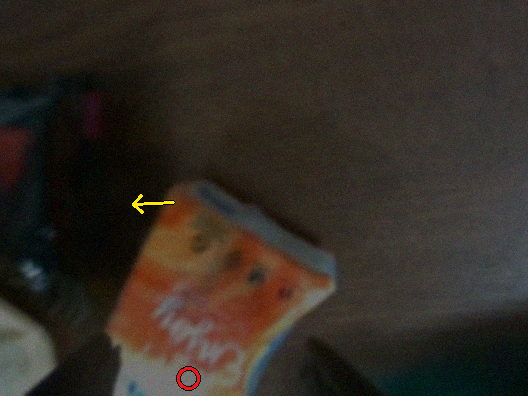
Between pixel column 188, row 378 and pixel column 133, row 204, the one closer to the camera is pixel column 188, row 378.
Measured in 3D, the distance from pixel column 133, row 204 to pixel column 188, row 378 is 61 millimeters.
